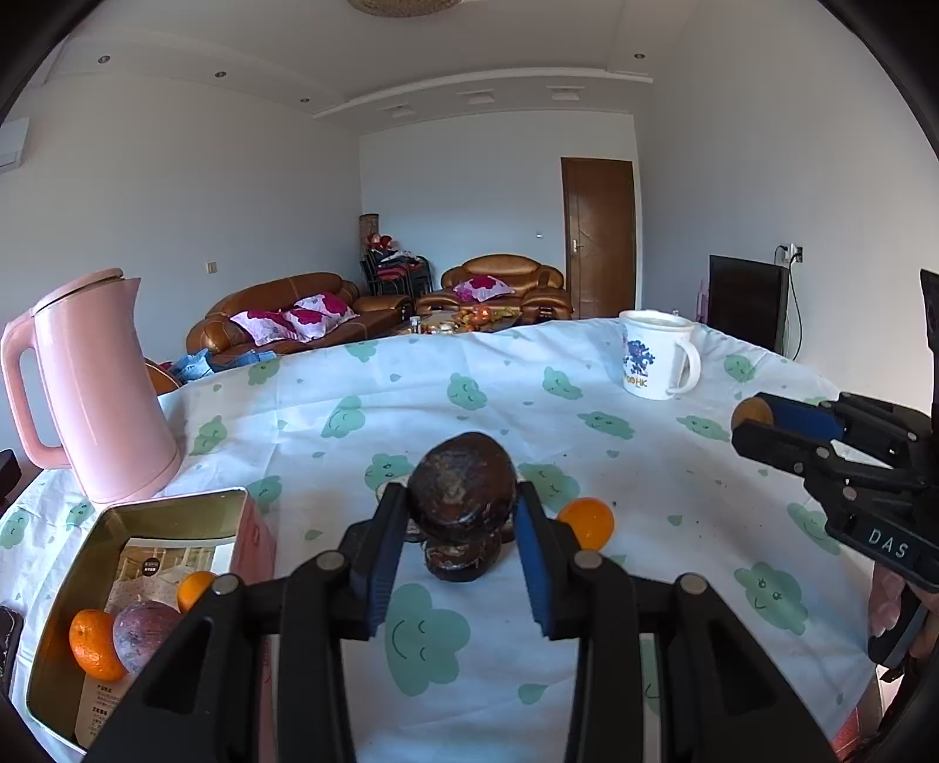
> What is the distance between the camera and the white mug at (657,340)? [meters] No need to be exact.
approximately 0.36m
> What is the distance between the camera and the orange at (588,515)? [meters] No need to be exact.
approximately 0.19m
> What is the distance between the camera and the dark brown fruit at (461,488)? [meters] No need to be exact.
approximately 0.11m
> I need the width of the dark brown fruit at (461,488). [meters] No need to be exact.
approximately 0.04m
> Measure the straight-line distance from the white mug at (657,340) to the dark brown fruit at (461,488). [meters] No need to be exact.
approximately 0.36m
